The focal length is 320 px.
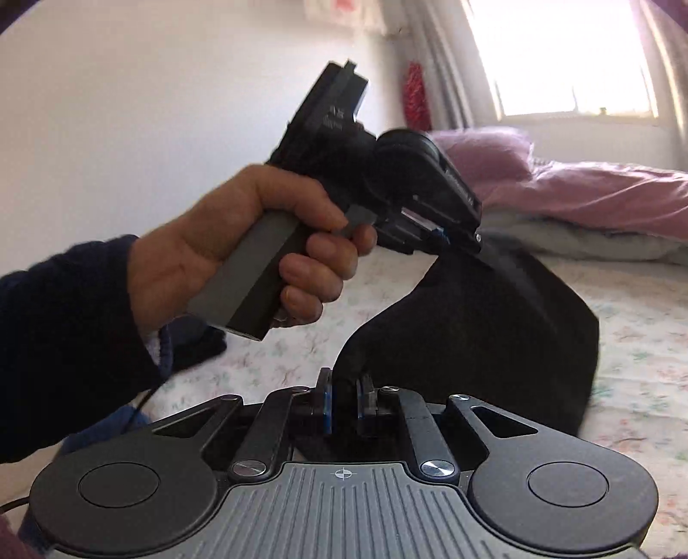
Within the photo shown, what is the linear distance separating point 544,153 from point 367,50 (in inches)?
61.21

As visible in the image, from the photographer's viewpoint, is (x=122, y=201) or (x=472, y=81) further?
(x=472, y=81)

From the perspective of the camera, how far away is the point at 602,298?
418 millimetres

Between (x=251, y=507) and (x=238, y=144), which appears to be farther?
(x=238, y=144)

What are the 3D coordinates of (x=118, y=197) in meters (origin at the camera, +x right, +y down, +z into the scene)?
(-1.000, -0.445, 1.077)

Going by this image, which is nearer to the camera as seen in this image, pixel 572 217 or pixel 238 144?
pixel 572 217

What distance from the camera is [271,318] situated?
18.3 cm

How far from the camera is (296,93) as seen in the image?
1624 mm

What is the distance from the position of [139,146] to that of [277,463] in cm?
156.7

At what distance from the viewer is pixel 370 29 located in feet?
6.25

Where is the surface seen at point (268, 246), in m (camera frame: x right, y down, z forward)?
(-0.046, -0.031, 0.181)

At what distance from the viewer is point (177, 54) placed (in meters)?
1.09

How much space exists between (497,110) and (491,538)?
2.73m

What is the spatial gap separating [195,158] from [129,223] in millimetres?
438

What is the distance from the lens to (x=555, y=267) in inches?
21.77

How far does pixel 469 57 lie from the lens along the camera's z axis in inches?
75.44

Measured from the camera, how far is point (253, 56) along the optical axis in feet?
4.55

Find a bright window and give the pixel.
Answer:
(559,56)
